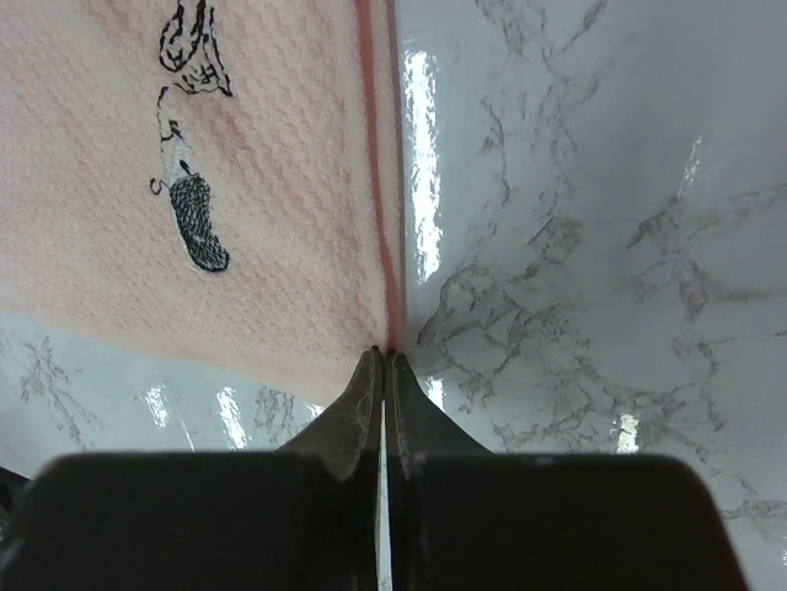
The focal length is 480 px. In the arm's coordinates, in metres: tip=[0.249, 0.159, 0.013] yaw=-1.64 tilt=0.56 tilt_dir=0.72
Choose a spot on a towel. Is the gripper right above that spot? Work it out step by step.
Towel: pixel (201, 148)
Going straight down, the gripper lands at: (388, 359)
Offset right in the image ≈ -0.057 m
Offset up in the image ≈ 0.062 m
Image right, in the arm's axes = (cos(yaw), sin(yaw)) = (cos(-1.64), sin(-1.64)) = (-0.069, -0.998)
Image up, in the arm's axes = (-sin(yaw), cos(yaw)) = (0.998, -0.069)
Move = offset right × image right + offset up × image up = -0.057 × (-0.069, -0.998) + 0.062 × (0.998, -0.069) = (0.066, 0.053) m
Target = tip + move = (0.249, 0.159) + (0.066, 0.053) = (0.315, 0.212) m
Length of the move = √(0.066² + 0.053²) = 0.085 m
Lined up (within 0.02 m)? 0.085 ≥ 0.02, so no
